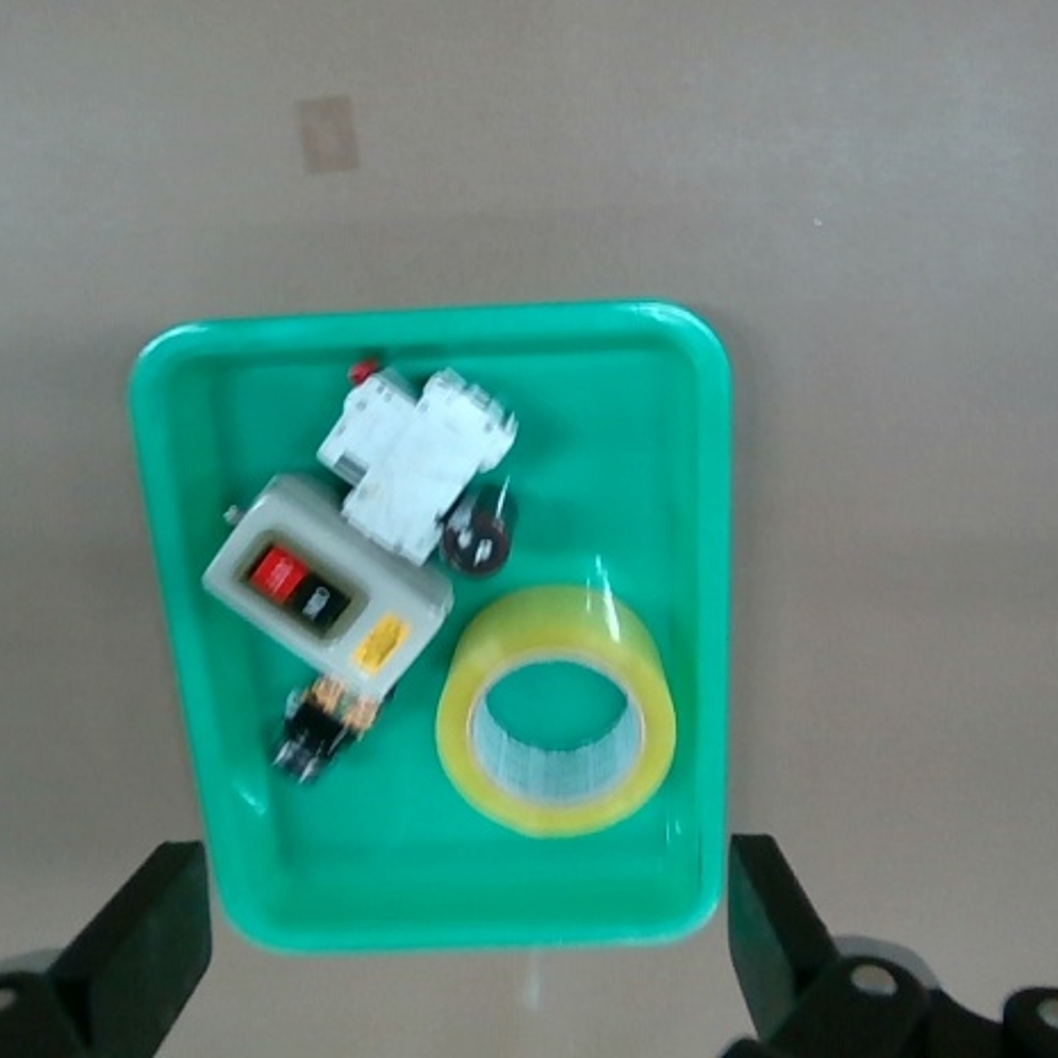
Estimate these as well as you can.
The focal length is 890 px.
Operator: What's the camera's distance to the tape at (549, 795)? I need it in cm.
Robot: 42.5 centimetres
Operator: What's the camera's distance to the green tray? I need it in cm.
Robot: 48.7 centimetres
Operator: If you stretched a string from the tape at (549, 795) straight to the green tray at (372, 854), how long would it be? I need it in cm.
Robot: 12.6 centimetres
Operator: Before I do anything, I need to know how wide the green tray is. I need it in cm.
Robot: 26.1 centimetres
